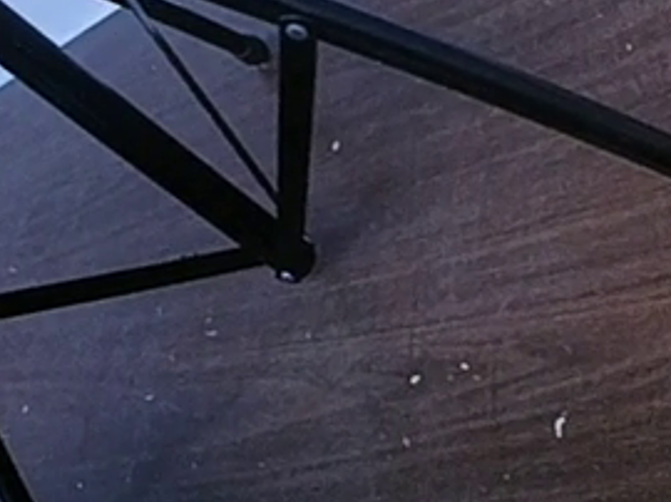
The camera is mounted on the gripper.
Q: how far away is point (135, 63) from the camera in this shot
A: 66.2 cm
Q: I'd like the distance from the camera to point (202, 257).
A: 36.4 cm
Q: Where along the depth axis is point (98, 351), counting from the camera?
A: 47.4 cm
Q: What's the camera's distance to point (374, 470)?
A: 31.1 cm
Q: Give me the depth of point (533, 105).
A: 24.5 cm
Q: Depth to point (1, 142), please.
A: 77.8 cm
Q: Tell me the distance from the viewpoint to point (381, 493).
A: 30.5 cm
